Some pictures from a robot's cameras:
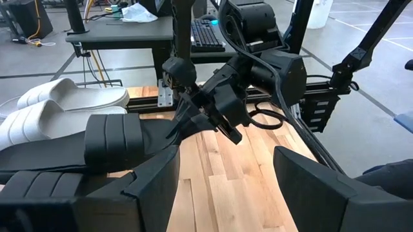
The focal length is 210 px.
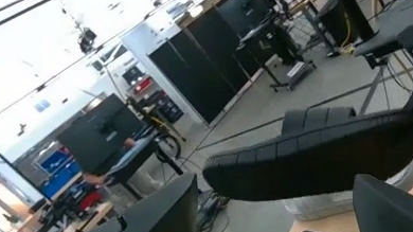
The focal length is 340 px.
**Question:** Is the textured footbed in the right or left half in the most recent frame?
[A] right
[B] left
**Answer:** [A]

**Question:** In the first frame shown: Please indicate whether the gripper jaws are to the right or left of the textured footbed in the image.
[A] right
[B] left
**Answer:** [A]

